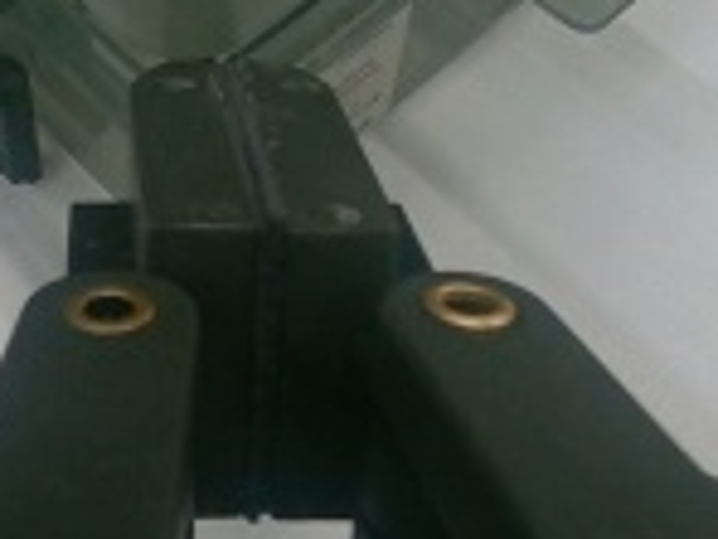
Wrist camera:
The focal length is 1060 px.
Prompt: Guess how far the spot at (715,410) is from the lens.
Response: Roughly 14.0 centimetres.

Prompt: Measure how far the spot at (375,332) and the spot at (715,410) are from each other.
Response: Roughly 7.8 centimetres.

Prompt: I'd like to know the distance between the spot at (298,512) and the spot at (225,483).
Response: roughly 0.6 centimetres

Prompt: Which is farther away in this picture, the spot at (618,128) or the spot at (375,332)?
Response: Probably the spot at (618,128).

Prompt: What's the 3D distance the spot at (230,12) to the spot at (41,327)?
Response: Somewhere around 3.9 centimetres.

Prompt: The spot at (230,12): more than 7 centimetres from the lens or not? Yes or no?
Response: yes

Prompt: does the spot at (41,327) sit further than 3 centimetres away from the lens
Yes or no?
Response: yes

